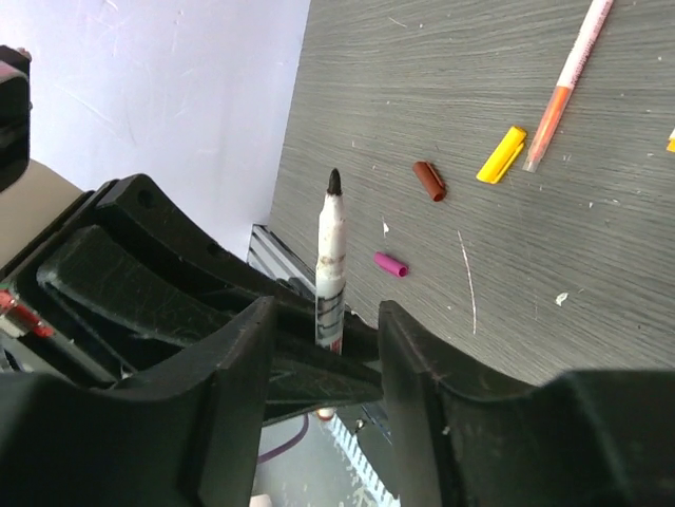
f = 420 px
What distance is there between the surface at (69, 89) and the surface at (23, 358) (cm)?
56.6cm.
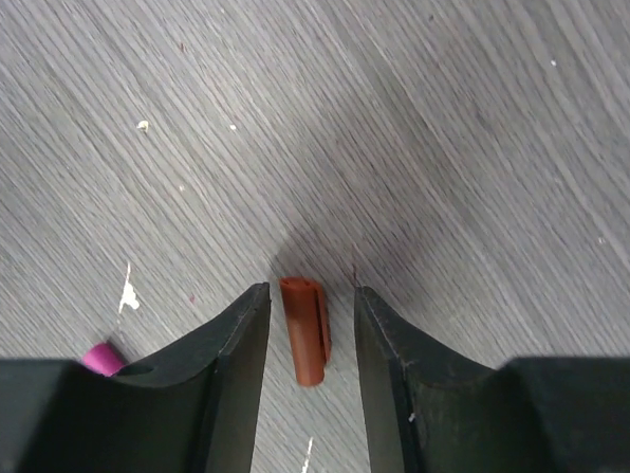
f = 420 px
What distance is there between the surface at (412, 399) and the surface at (481, 241) (cm)?
9.1cm.
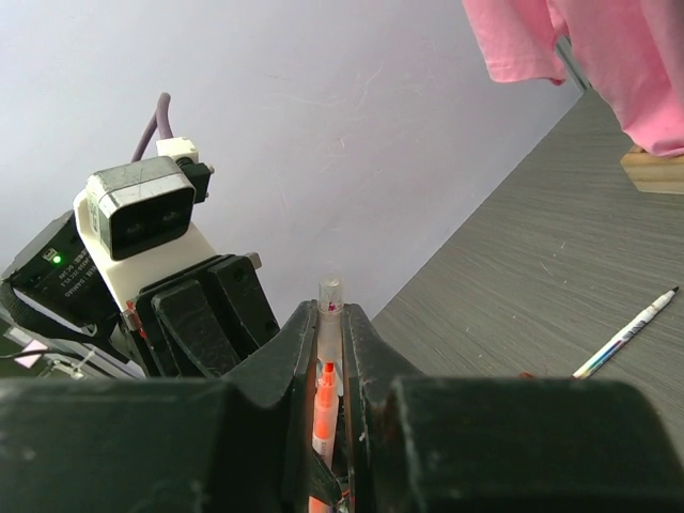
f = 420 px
What distance is there between the surface at (601, 347) and the surface at (174, 335) (cm)?
40.6cm.
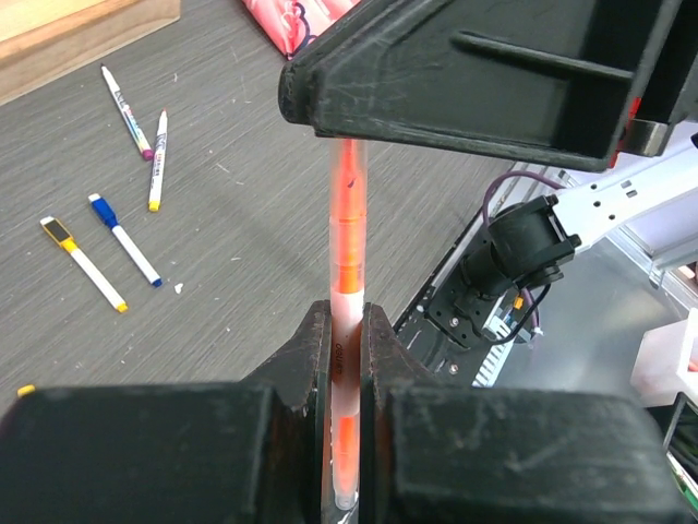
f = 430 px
What distance is there between the surface at (271, 225) and the surface at (586, 30) (cm)?
40.3cm.
